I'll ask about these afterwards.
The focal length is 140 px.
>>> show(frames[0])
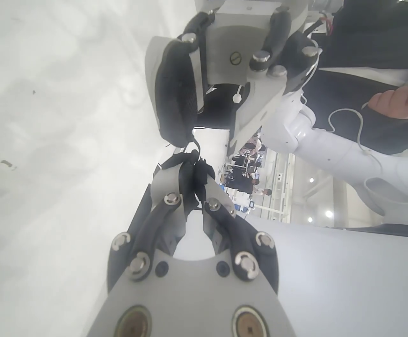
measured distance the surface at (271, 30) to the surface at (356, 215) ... 546.2 centimetres
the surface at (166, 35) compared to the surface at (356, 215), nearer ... The surface at (166, 35)
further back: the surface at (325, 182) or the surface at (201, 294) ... The surface at (325, 182)
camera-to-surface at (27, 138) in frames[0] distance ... 15.0 centimetres
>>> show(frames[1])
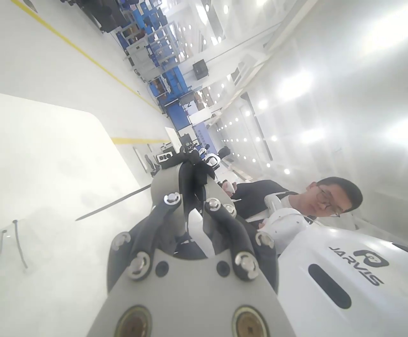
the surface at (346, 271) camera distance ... 22.5 centimetres
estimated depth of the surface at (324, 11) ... 360.0 centimetres
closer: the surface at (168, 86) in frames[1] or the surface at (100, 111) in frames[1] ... The surface at (100, 111) in frames[1]
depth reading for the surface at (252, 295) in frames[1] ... 5.2 centimetres
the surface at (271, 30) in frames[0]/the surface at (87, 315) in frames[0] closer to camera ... The surface at (271, 30) in frames[0]
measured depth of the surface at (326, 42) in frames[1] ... 378.3 centimetres
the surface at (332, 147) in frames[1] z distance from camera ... 451.6 centimetres
